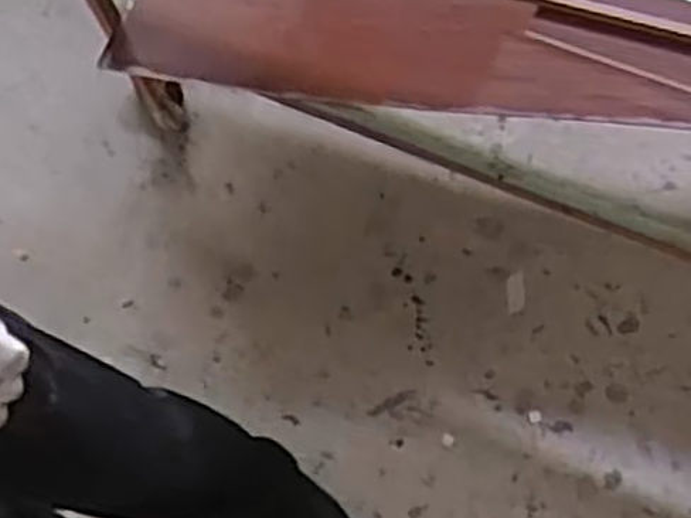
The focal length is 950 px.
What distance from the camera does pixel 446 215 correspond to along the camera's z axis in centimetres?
182.3

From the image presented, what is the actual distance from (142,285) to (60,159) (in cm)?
35.2

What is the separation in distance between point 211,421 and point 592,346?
0.668 metres

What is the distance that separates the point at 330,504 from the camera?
1514mm

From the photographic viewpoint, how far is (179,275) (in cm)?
180.7

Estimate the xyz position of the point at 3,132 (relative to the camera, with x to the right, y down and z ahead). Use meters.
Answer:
(-0.677, -0.256, 2.045)

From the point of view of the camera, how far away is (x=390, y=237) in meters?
1.823

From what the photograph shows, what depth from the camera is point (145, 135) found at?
199.4cm

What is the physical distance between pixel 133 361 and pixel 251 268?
0.261m

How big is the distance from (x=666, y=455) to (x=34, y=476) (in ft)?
3.092

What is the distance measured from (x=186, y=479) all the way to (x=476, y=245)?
28.62 inches

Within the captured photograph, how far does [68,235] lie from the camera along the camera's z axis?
6.398 feet

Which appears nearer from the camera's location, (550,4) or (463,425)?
(550,4)

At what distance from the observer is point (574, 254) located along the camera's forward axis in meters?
1.698

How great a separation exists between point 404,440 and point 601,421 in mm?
334

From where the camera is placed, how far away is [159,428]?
3.810ft

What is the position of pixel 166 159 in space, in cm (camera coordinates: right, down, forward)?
(-34.5, -19.8, 195.5)

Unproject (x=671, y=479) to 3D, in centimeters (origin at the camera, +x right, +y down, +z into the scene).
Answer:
(53.1, 35.9, 147.9)

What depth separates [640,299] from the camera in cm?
162.5
